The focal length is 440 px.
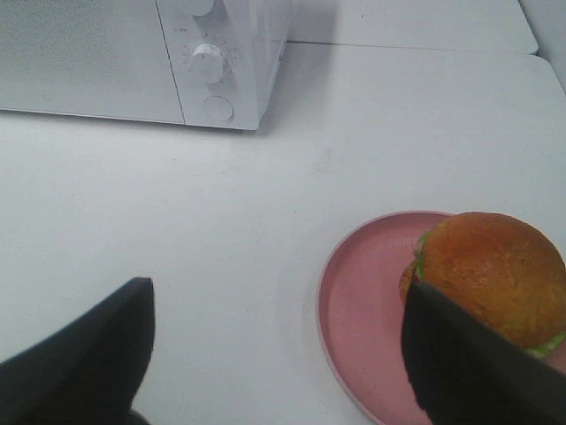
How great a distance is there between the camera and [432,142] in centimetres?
53.0

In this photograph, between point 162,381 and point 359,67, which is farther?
point 359,67

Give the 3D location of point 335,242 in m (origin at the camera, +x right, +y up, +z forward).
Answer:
(0.052, -0.046, 0.436)

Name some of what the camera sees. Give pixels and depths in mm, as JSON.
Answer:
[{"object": "burger", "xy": [496, 274], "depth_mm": 300}, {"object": "pink plate", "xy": [363, 302], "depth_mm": 388}]

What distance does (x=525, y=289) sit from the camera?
29.4 centimetres

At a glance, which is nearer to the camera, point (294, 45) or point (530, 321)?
point (530, 321)

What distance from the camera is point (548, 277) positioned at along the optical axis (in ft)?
0.972

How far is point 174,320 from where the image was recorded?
388 mm

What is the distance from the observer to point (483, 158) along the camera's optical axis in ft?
1.669

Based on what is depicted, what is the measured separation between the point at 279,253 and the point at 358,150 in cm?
17.4

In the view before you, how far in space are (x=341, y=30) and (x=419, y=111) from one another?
0.226m

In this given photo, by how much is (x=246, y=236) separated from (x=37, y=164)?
281 mm

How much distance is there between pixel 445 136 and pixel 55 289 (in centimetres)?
45.3

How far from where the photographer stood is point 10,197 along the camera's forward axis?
1.626 feet

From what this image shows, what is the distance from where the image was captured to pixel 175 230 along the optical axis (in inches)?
17.84

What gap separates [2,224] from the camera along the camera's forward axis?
0.471m

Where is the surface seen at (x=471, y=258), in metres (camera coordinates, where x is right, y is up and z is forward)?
(0.132, -0.044, 0.310)

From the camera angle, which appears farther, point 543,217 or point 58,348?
point 543,217
